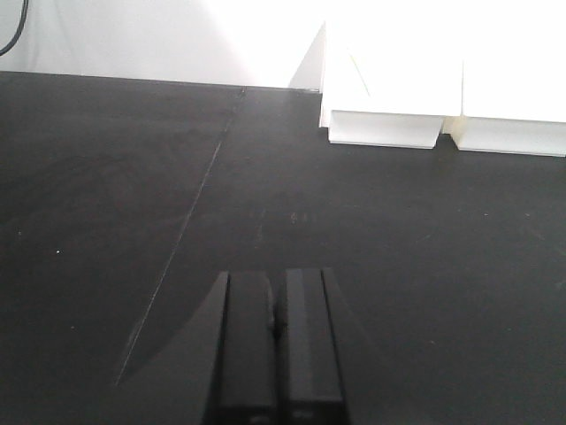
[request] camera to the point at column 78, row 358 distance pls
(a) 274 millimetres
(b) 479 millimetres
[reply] (a) 274 millimetres
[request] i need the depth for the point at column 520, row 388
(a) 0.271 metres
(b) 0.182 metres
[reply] (a) 0.271 metres
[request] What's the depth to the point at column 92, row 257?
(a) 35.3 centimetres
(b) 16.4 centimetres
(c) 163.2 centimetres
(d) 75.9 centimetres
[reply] (a) 35.3 centimetres
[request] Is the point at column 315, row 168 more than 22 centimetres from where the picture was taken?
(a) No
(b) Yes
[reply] (b) Yes
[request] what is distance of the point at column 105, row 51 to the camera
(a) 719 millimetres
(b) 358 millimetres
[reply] (a) 719 millimetres
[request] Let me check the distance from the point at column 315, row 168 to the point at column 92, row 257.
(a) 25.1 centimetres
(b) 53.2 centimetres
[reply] (a) 25.1 centimetres
